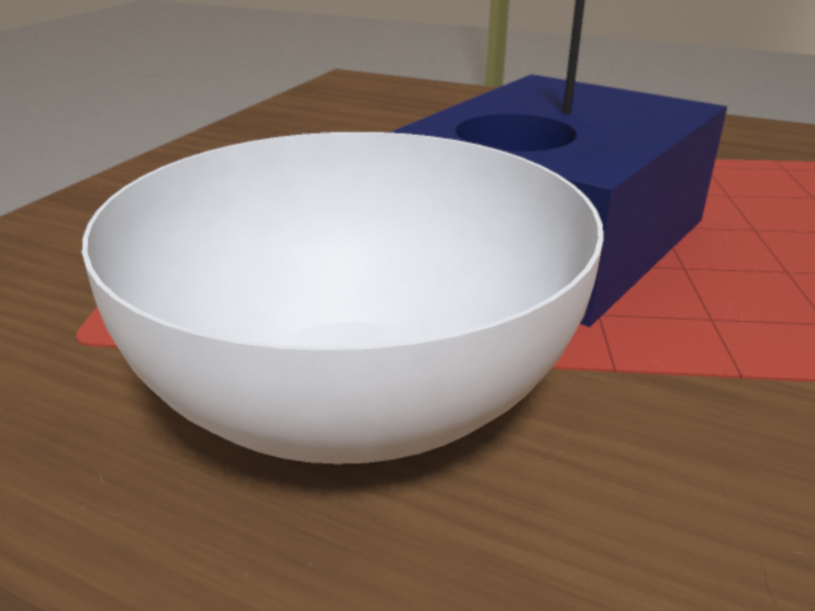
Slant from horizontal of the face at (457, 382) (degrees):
82 degrees
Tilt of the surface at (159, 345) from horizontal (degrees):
88 degrees
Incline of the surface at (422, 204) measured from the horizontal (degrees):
72 degrees
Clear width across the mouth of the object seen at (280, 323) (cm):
15.2 centimetres
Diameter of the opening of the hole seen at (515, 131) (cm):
5.2 centimetres
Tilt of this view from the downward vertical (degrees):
59 degrees
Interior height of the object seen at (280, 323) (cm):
6.5 centimetres
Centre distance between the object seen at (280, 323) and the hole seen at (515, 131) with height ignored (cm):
13.0 centimetres
